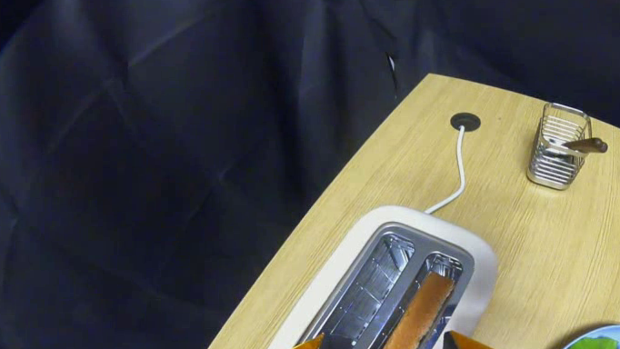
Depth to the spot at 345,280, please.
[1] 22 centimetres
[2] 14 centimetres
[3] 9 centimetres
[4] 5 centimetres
[1] 22 centimetres
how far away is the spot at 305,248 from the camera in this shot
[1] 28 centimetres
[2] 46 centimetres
[2] 46 centimetres
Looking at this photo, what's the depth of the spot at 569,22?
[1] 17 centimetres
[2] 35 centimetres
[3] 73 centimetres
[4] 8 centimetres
[2] 35 centimetres
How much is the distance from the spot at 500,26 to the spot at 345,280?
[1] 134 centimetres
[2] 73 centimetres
[2] 73 centimetres
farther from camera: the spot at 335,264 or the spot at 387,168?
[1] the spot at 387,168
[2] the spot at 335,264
[1] the spot at 387,168
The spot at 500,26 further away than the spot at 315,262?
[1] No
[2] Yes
[2] Yes
